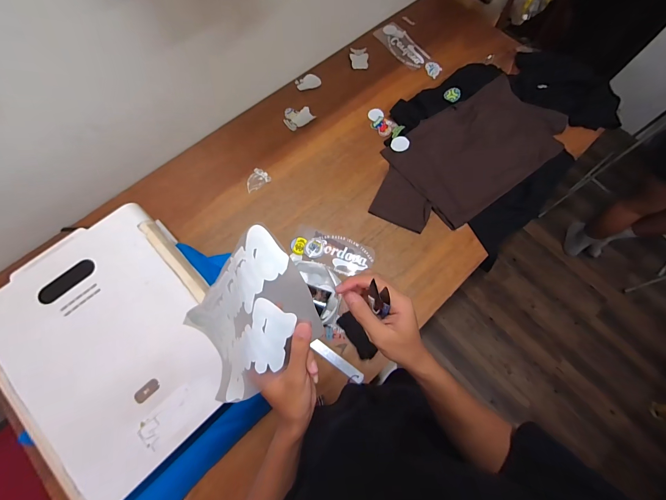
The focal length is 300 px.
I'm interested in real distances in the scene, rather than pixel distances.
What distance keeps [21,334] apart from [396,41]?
143.5 cm

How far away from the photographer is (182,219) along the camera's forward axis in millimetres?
883

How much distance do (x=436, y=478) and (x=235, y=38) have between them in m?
1.163

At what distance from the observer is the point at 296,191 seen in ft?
3.116

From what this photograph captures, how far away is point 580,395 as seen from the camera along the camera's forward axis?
5.039 feet

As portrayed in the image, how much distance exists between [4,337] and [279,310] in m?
0.669

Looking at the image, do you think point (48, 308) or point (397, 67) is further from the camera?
point (397, 67)

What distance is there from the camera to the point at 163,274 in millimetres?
667

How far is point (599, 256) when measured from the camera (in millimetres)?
1748

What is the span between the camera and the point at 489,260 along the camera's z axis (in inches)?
36.71

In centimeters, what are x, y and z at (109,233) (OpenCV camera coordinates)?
(-50.5, -3.8, 68.3)

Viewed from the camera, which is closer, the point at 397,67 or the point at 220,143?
the point at 220,143

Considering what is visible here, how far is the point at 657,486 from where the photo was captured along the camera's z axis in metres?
1.279

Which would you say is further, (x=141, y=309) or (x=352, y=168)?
(x=352, y=168)

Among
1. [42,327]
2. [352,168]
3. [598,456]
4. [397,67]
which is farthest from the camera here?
[598,456]

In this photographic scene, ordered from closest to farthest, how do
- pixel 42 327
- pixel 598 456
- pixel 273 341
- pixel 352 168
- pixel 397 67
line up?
pixel 273 341, pixel 42 327, pixel 352 168, pixel 397 67, pixel 598 456

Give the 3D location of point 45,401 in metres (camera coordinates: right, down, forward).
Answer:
(-0.546, 0.287, 0.573)

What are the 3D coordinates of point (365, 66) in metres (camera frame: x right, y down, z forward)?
(0.121, -0.682, 1.122)

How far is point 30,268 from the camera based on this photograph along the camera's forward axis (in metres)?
0.659

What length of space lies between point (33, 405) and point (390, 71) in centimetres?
134.1

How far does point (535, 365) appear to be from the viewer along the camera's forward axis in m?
1.611

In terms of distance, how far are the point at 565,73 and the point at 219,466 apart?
159.2cm

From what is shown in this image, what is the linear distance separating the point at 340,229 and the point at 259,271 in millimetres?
607
